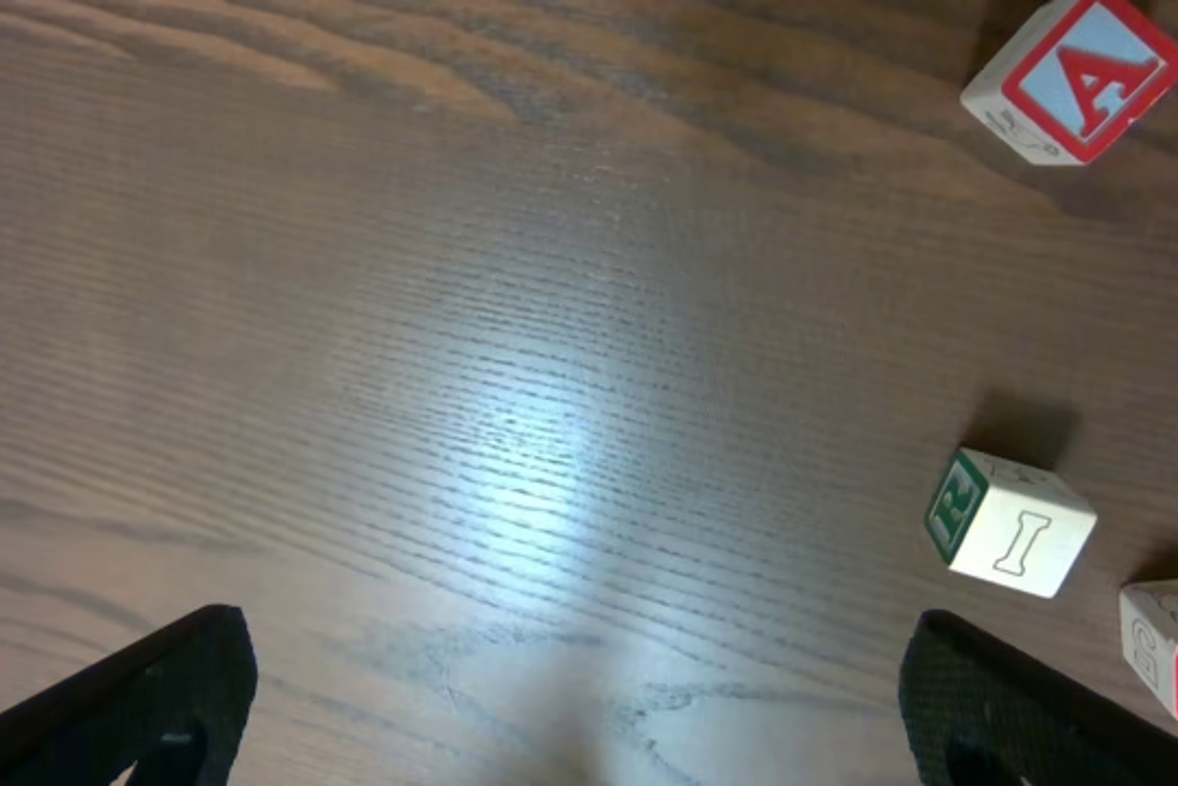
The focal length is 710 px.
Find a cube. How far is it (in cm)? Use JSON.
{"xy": [1008, 522], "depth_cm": 20.0}
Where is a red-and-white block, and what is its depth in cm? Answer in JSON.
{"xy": [1085, 66], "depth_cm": 16.5}
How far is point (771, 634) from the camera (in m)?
0.260
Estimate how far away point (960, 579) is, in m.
0.240
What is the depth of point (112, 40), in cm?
23.7
